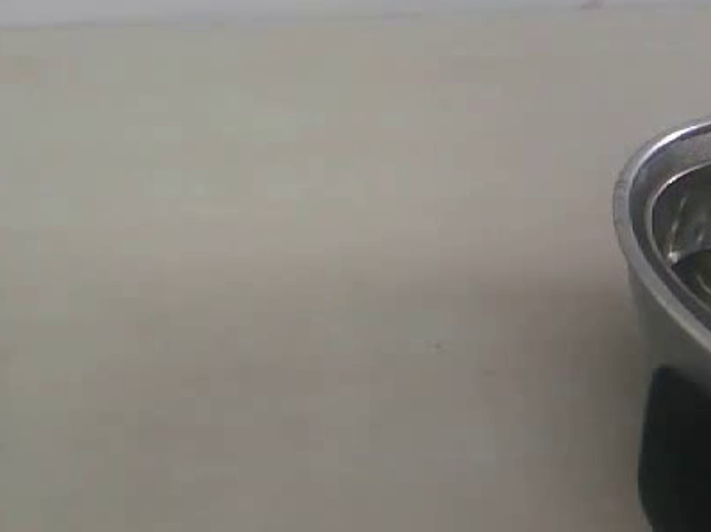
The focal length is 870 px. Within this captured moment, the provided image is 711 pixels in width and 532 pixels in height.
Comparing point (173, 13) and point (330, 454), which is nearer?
point (330, 454)

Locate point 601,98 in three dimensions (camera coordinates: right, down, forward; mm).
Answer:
(161, -110, 580)

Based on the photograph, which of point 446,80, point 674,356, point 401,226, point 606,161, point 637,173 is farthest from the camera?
point 446,80

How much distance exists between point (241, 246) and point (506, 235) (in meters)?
0.135

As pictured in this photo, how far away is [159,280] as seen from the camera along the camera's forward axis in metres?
0.408

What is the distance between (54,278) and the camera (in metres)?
0.406

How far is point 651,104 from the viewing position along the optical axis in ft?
1.886

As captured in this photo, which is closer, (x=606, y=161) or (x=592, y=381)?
(x=592, y=381)

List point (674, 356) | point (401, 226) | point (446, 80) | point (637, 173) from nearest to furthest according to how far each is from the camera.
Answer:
point (674, 356) → point (637, 173) → point (401, 226) → point (446, 80)

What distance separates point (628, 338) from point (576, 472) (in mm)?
84

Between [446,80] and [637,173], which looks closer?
[637,173]

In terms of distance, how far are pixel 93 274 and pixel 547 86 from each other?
1.102ft

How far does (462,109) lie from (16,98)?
285mm

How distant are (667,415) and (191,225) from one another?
0.361m

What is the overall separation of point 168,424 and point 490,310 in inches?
6.00

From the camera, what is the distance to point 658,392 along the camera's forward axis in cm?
11.0

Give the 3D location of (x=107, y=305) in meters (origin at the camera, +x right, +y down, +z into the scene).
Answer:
(-0.112, 0.018, 0.393)

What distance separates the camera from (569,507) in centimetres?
31.9

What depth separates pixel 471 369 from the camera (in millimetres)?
371

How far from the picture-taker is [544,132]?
1.767ft

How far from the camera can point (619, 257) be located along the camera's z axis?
43.9 cm

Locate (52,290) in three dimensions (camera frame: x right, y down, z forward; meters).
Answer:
(-0.139, 0.011, 0.399)

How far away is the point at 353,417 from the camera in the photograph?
34.6 cm
